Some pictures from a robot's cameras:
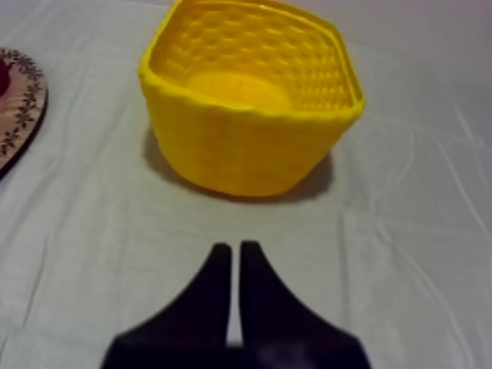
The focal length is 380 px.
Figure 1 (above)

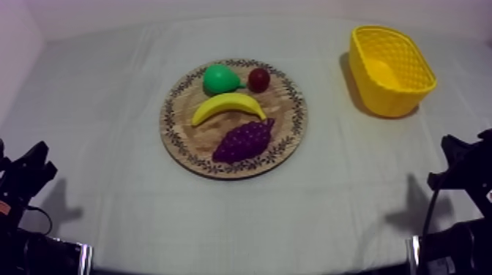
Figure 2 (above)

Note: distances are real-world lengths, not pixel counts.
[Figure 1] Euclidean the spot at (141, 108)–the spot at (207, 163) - 13.9 cm.
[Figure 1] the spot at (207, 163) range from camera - 30.0 cm.
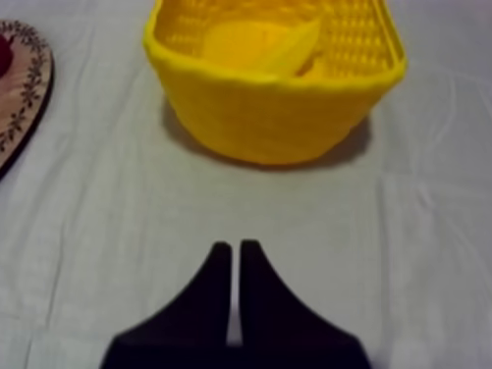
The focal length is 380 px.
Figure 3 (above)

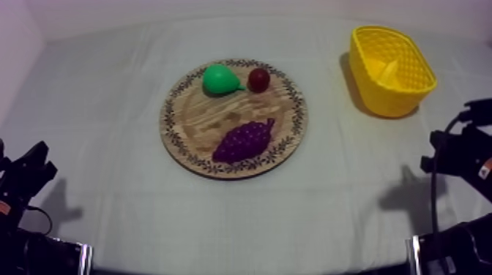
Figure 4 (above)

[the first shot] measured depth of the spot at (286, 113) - 25.3 cm.
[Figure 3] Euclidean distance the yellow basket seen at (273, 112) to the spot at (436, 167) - 18.5 cm.
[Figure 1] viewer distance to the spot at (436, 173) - 41.7 cm.
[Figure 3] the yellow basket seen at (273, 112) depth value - 23.4 cm.
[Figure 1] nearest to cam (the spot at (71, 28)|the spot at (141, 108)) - The spot at (141, 108).
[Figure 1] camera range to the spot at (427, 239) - 34.6 cm.
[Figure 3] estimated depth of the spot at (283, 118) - 24.0 cm.
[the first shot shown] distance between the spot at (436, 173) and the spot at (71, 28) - 53.6 cm.
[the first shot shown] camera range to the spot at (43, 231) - 27.5 cm.
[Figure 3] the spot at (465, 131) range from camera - 35.1 cm.
